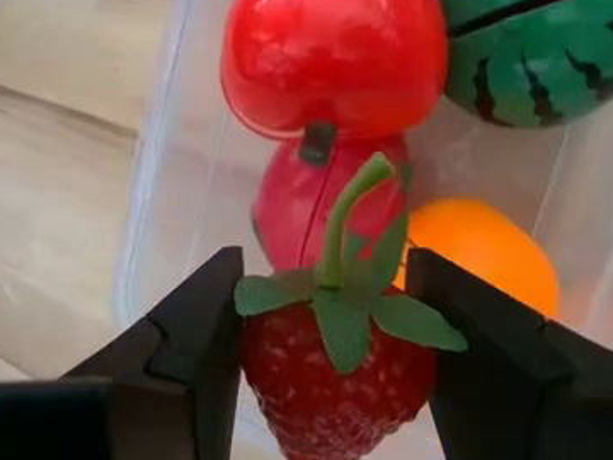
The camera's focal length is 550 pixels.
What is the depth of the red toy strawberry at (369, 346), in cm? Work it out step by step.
Real size ≈ 2.9 cm
Edges: (297, 270), (422, 402)
Size in pixels = √((422 - 297)² + (402 - 270)²) = 182 px
Distance = focal length · real size / size in pixels = 550 · 2.9 / 182 = 8.8 cm
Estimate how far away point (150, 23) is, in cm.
24.7
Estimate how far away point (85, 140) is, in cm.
26.4
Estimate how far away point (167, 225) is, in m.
0.245
